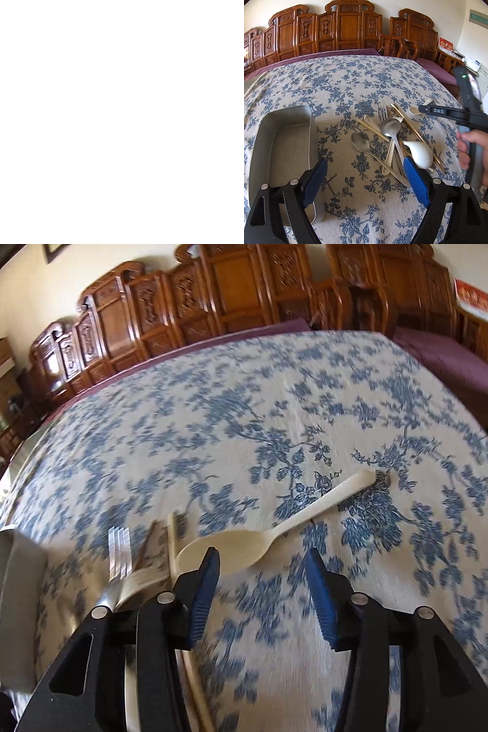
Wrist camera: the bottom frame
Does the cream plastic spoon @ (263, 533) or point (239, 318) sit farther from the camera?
point (239, 318)
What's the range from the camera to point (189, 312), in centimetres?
88 centimetres
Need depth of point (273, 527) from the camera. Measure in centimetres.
16 centimetres
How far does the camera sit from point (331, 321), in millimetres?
549 millimetres
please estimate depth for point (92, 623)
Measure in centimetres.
6 centimetres
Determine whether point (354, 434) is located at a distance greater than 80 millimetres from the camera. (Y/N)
Y
